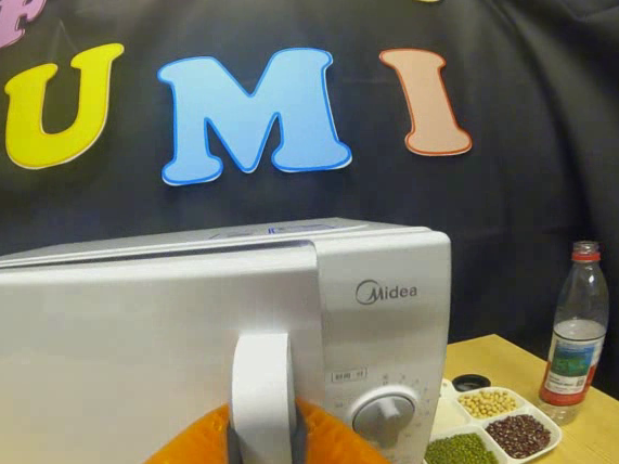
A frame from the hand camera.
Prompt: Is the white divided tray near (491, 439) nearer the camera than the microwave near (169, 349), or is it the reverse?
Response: the microwave

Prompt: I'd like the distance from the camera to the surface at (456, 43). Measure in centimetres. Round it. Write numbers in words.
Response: seventy centimetres

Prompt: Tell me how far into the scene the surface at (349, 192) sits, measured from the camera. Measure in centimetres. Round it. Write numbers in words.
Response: sixty-four centimetres

